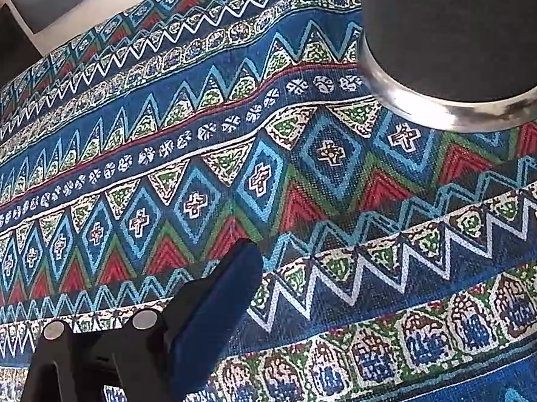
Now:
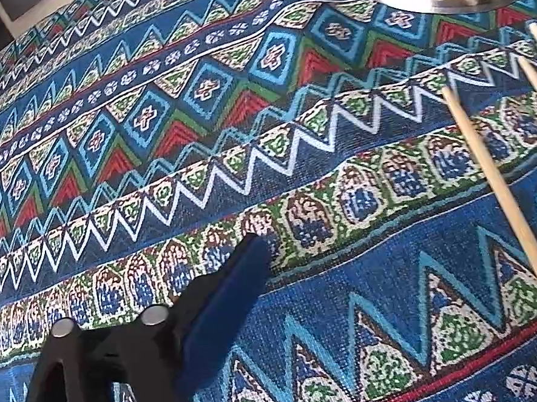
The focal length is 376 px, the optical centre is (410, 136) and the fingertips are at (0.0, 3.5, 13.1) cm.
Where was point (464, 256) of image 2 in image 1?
out of view
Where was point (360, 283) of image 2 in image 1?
out of view
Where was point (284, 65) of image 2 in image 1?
[269, 195]
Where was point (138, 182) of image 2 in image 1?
[134, 296]
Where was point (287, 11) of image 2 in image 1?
[278, 118]
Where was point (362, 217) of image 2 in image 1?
[329, 393]
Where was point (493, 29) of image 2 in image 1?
[511, 160]
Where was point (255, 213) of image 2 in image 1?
[235, 364]
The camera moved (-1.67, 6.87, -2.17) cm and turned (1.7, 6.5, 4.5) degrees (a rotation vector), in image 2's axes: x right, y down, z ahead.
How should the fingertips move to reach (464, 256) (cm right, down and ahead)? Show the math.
Match in image 1: out of view, so can't triangulate
Depth ≈ 11.7 cm
Right of the camera ≈ 1.8 cm
Down from the camera ≈ 3.9 cm
From the fingertips = (right, down, depth) − fingertips = (1.8, 3.9, 11.7) − (0.0, 3.5, 13.1) = (1.8, 0.4, -1.4) cm
Would closing now pinch that exact spot? yes
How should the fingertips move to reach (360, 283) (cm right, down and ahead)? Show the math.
Match in image 1: out of view, so can't triangulate
Depth ≈ 11.2 cm
Right of the camera ≈ -1.6 cm
Down from the camera ≈ 4.7 cm
From the fingertips = (right, down, depth) − fingertips = (-1.6, 4.7, 11.2) − (0.0, 3.5, 13.1) = (-1.6, 1.2, -1.9) cm
Would closing now pinch that exact spot? yes
